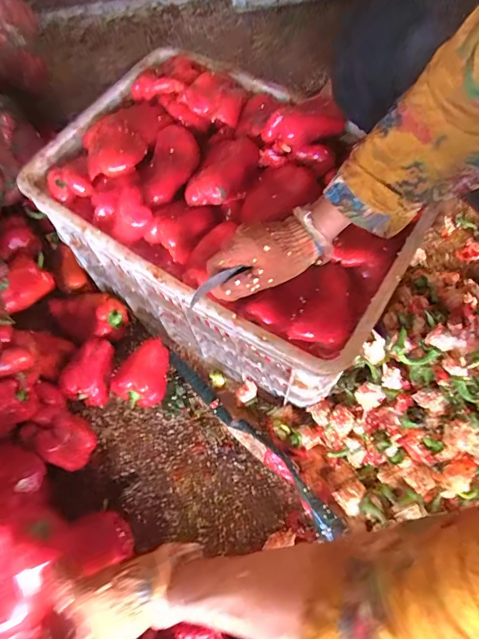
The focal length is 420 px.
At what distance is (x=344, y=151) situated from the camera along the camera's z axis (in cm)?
59.5

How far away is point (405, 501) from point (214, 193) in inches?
19.42

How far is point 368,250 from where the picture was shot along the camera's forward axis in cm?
49.5

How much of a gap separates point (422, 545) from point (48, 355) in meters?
0.603

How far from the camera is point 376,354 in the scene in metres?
0.595

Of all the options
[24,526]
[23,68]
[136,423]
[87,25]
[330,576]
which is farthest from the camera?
[87,25]

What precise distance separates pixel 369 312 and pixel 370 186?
5.41 inches

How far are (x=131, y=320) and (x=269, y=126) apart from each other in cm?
39.7

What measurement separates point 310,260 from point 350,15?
0.807 metres

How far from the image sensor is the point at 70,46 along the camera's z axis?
0.859 m

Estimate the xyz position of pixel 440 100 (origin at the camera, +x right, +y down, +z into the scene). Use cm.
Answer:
(17.9, -19.6, 37.5)

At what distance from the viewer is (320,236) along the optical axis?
1.523 feet

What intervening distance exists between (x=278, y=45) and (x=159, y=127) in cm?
53.4

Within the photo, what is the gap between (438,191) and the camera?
0.427 m

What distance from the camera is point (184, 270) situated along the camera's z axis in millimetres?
523

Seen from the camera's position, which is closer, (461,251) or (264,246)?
(264,246)

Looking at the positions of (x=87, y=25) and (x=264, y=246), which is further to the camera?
(x=87, y=25)

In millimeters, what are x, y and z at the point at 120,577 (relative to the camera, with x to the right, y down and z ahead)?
(-105, 225, 367)

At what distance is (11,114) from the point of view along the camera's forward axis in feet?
2.107

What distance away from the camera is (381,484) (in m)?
0.598

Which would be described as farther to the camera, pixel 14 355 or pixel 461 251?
pixel 461 251

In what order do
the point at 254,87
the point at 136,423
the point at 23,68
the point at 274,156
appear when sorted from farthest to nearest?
the point at 23,68 → the point at 136,423 → the point at 254,87 → the point at 274,156

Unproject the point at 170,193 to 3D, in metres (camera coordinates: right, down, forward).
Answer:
(-0.090, -0.164, 0.546)
